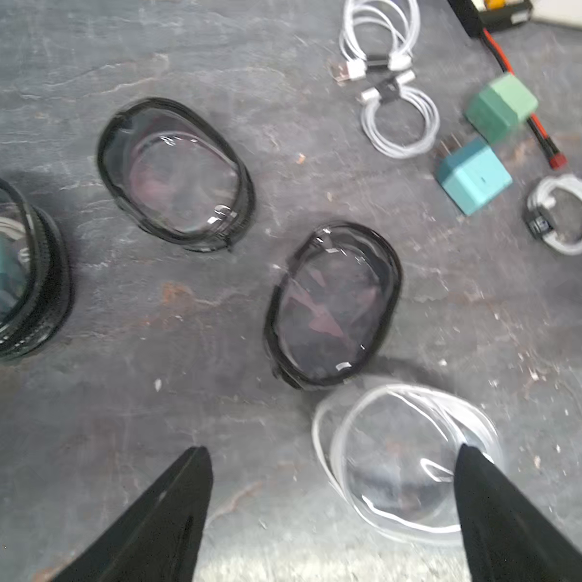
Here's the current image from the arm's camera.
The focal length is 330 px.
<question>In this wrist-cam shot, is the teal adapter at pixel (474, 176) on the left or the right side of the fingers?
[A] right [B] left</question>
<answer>A</answer>
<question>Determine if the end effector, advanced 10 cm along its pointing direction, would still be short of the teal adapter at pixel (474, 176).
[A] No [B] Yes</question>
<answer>B</answer>
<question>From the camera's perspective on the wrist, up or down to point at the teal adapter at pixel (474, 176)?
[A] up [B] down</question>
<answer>A</answer>
